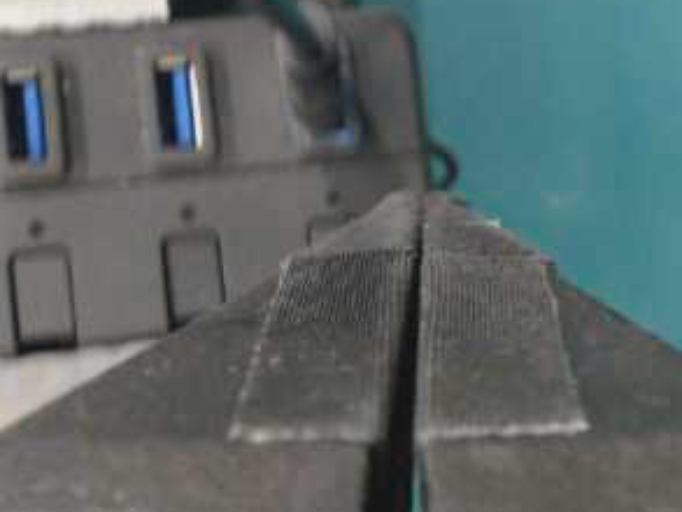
Using depth, how far is the spot at pixel 33,354 from the spot at pixel 450,15 (centimeters)?
Answer:
10.7
Please report the distance between the lens and the spot at pixel 80,259. Report lengths in centimeters.
Answer:
21.3
distance from camera to the spot at pixel 133,19 (centimeters)?
Answer:
21.8
What's the camera's distance to the spot at pixel 450,15 (centimeters)?
Answer:
27.7
Report the point-to-point distance between the spot at pixel 133,19 and the spot at pixel 189,299. Report lengths in centimeters.
Answer:
4.1
